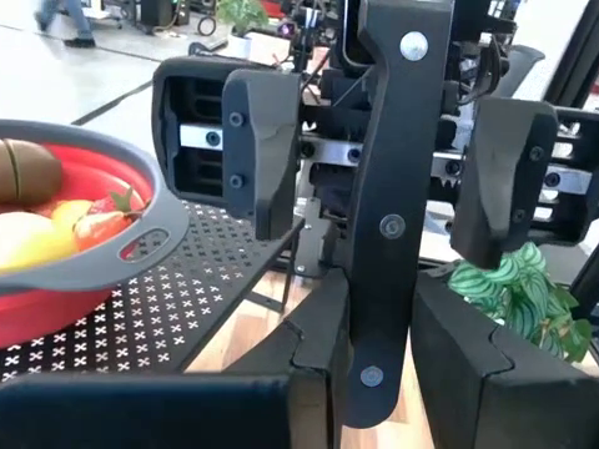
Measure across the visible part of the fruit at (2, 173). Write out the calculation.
Real size ~ 4.6 cm
Edges: (1, 140), (3, 205)
Apparent size = sqrt((3 - 1)**2 + (205 - 140)**2) = 65 px
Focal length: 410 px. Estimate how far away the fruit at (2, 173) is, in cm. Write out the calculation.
Distance from the camera = focal length * real size / apparent size = 410 * 4.6 / 65 = 29.0 cm
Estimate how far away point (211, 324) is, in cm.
29.1
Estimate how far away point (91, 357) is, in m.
0.248
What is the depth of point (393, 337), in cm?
9.9
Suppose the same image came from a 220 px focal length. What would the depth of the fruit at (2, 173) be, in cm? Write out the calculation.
Distance from the camera = focal length * real size / apparent size = 220 * 4.6 / 65 = 15.6 cm
